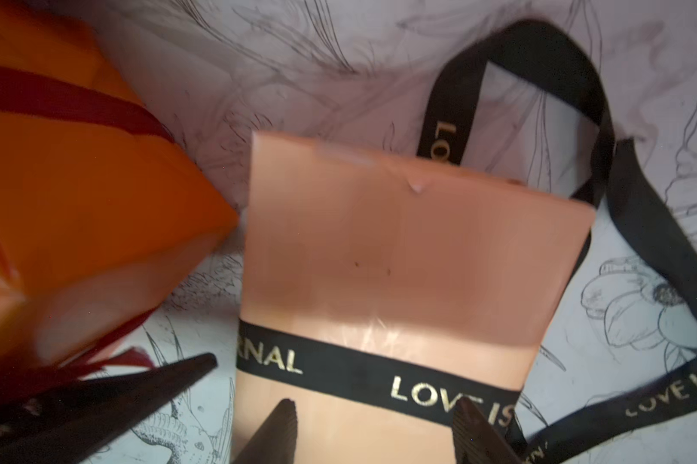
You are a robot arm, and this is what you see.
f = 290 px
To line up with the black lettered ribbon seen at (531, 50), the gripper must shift right.
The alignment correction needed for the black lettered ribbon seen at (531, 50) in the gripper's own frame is 7.7 cm right and 10.7 cm up.
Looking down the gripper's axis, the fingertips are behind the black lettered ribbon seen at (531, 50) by 10.8 cm.
